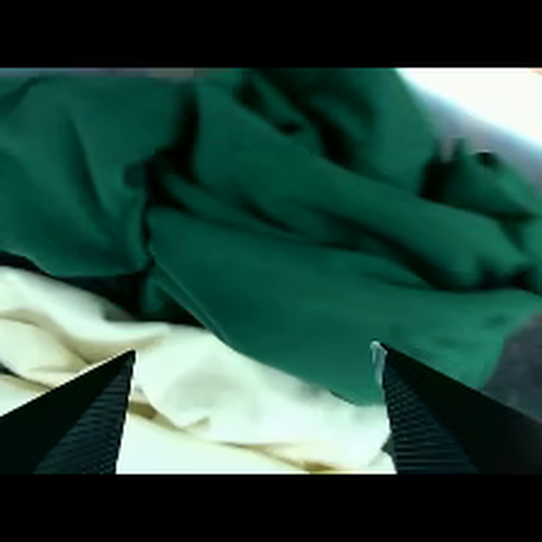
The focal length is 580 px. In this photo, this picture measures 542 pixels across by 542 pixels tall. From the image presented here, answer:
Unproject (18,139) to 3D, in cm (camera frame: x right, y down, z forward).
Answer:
(-11.0, -6.7, 27.4)

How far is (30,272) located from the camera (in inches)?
12.03

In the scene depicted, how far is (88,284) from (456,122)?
207 mm

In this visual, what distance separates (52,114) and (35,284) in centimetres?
8.8

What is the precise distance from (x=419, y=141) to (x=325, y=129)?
0.05 m

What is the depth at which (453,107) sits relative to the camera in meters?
0.29

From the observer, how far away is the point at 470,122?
28.9 centimetres

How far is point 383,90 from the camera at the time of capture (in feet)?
0.89

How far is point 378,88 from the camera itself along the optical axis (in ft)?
0.89

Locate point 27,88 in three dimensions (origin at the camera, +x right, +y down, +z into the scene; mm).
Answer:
(-105, -90, 272)

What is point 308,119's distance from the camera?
283 mm

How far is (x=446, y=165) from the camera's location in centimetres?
29.5

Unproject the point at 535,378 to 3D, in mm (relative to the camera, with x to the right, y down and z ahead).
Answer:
(167, 58, 342)

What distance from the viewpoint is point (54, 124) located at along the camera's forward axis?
269 mm

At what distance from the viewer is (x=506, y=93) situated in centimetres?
28.5
